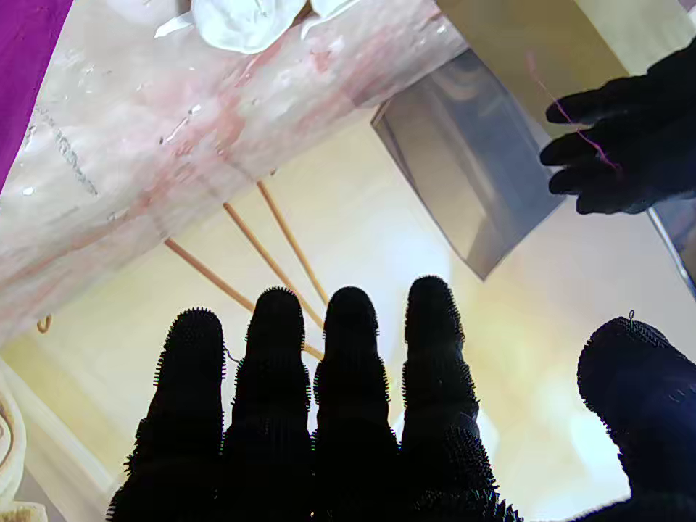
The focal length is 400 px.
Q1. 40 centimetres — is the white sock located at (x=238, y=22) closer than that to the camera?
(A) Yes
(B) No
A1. (A) Yes

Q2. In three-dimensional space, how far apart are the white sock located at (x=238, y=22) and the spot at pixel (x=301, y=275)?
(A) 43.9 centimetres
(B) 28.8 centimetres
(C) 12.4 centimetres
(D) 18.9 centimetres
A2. (A) 43.9 centimetres

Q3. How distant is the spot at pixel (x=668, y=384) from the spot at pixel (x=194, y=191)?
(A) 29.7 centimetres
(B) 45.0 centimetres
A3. (B) 45.0 centimetres

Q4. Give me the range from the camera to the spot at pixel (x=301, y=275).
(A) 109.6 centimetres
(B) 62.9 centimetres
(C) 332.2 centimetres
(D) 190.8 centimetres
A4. (B) 62.9 centimetres

